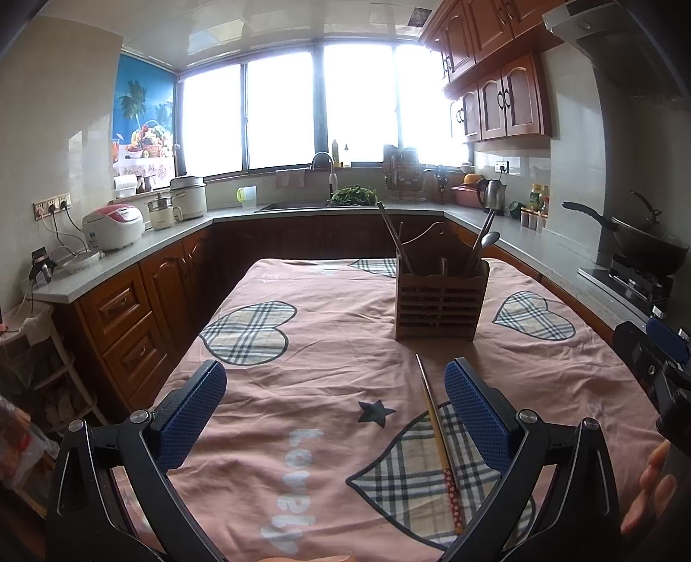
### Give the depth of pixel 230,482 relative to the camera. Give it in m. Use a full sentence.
In camera coordinates, pixel 230,482 has a depth of 0.198 metres.

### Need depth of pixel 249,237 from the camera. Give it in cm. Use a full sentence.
In this image, the depth of pixel 249,237 is roughly 158.3 centimetres.

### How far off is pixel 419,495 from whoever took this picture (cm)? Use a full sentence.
Pixel 419,495 sits 18.5 centimetres from the camera.

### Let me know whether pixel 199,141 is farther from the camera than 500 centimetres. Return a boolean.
false

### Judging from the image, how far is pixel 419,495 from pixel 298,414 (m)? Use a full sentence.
Going straight from pixel 419,495 to pixel 298,414 covers 0.169 metres.

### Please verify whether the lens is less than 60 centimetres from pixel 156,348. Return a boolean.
false

